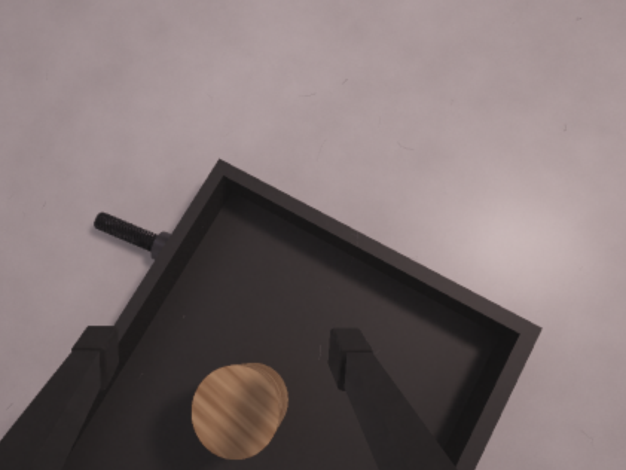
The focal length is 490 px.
closest to cam between the tray at 318,463 and the cylinder at 238,409?
The cylinder
Which is the more distant of pixel 494,421 and pixel 5,286?
Pixel 5,286
The cylinder at 238,409 is how far from the bolt at 131,232?
About 13.2cm
Determine whether the bolt at 131,232 is positioned at a distance of less than 60cm from the camera. Reply YES or NO.
YES
Straight-line distance, the tray at 318,463 to pixel 494,421?
About 9.2cm
Find the depth of pixel 168,274.
About 27.5cm
